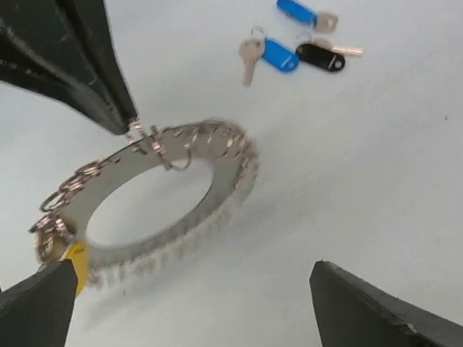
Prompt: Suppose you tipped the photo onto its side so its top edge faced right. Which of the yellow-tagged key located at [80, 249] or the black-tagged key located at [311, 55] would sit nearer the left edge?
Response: the yellow-tagged key

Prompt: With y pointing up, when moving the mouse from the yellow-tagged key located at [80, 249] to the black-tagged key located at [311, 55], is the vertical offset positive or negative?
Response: positive

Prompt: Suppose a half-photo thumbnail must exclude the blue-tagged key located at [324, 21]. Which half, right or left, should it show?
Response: left

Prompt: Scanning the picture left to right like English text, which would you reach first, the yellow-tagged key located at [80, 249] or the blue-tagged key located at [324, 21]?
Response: the yellow-tagged key

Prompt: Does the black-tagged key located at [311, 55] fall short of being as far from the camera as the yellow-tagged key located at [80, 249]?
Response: no

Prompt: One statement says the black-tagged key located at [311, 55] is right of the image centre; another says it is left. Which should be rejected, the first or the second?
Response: the second

